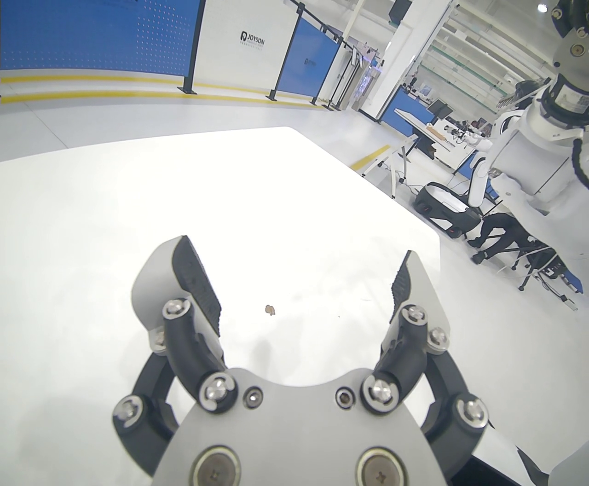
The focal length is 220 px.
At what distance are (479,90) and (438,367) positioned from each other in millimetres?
6747

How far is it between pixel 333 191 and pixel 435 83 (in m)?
6.295

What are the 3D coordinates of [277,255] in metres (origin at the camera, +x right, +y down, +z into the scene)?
(-0.033, 0.017, 0.318)

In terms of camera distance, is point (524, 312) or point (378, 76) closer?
point (524, 312)

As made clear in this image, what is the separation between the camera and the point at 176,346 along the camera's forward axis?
0.067 meters

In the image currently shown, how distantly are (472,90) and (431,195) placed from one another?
14.340 ft

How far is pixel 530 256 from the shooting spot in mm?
2574

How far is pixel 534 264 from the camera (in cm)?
250.9

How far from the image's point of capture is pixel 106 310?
0.181m

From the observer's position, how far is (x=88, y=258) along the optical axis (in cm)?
20.1

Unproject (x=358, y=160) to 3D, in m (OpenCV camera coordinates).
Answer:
(0.771, -1.110, 2.931)

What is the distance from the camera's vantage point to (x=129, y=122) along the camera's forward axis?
1.412 metres

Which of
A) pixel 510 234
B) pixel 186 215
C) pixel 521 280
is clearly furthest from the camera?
pixel 521 280

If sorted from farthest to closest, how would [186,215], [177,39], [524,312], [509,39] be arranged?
[509,39], [524,312], [177,39], [186,215]

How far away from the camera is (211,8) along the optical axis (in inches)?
71.34

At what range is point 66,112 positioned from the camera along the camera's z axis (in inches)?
47.71

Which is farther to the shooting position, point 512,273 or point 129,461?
point 512,273

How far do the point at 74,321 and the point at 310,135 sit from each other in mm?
3082

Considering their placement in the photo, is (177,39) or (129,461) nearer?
(129,461)

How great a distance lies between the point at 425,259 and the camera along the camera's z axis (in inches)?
19.93

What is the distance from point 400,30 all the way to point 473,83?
2001mm

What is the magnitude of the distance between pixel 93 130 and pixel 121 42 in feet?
2.755

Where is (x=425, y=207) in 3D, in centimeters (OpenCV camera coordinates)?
(137.2, -39.0, 239.7)
